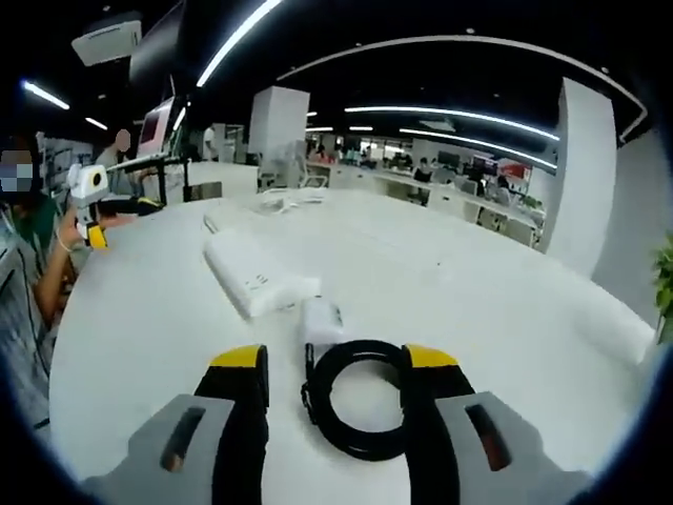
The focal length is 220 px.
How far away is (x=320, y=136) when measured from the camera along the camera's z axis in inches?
198.94

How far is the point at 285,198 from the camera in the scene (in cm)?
60.8

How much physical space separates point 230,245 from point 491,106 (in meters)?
4.75

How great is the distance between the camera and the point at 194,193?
71.38 inches

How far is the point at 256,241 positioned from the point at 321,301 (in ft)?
0.59

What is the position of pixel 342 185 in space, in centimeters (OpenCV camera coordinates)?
(11.1, -94.9, 307.3)

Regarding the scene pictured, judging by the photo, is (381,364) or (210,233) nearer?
(381,364)

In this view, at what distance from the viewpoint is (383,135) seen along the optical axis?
4.90 m

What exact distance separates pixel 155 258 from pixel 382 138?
5.57m

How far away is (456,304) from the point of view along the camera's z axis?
0.28 meters

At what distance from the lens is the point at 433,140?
445.1 cm

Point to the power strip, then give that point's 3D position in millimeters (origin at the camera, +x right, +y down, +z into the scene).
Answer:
(256,274), at (-89, 25, 242)

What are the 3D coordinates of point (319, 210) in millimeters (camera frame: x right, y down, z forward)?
(-45, -122, 649)

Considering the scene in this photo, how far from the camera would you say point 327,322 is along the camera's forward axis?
6.96 inches

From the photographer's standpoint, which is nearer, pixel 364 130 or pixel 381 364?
pixel 381 364

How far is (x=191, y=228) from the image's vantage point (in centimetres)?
43.9

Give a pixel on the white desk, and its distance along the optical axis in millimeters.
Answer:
[493,305], 276 millimeters

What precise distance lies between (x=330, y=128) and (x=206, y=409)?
20.333ft

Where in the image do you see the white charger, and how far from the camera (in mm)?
(322, 318), 181 mm

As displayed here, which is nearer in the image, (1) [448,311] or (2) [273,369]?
(2) [273,369]
